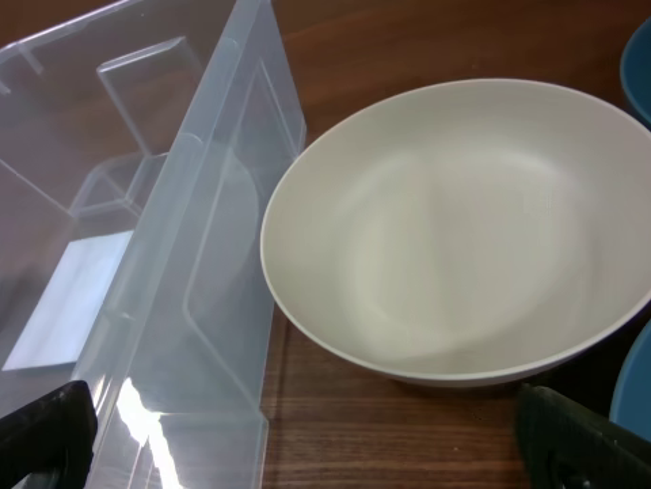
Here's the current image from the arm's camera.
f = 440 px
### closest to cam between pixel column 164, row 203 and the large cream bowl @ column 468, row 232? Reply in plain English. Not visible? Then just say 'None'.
Pixel column 164, row 203 and the large cream bowl @ column 468, row 232 differ in depth, and the closer of them is pixel column 164, row 203.

